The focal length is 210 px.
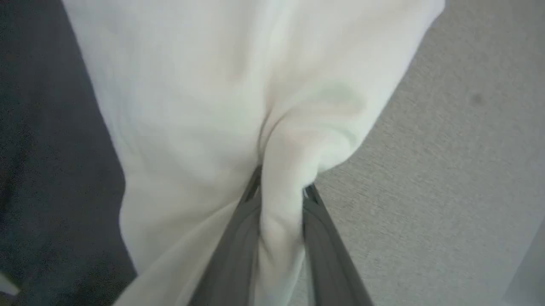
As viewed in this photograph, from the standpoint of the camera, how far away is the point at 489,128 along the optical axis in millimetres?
137

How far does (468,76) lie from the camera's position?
0.13 m

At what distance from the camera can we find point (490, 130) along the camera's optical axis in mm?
137

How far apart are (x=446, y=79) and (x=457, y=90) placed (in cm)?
1.2

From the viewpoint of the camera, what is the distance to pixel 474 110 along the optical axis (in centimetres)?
13.4

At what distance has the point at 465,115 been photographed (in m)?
0.13

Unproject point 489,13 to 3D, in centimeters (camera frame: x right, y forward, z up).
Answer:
(14.4, 12.9, 9.2)

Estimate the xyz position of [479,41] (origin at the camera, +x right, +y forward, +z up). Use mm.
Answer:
(136, 130, 73)

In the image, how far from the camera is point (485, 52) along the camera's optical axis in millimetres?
131

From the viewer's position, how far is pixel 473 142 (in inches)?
5.30

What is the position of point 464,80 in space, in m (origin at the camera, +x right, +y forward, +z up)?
(0.125, 0.131, 0.047)

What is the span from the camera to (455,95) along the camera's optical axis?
0.426ft

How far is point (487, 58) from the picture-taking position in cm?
13.2
